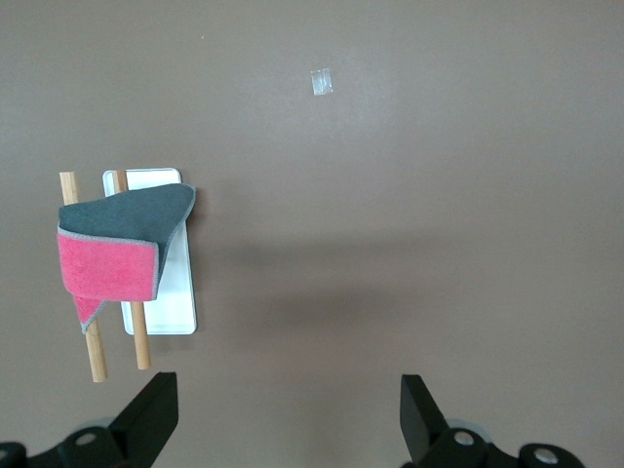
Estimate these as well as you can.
By how much should the gripper move forward to bring its tips level with the brown table cover at 419,224 (cm)? Tell me briefly. 35.2 cm from the fingertips.
What left/right and up/down correction puts the brown table cover at 419,224 dead ahead of the jaws (cm)? Tell me briefly. Just 15.1 cm to the right and 5.0 cm up.
tool tip to the cloth at 115,255, distance please
Use cm. Tell me briefly. About 31.9 cm straight-line.
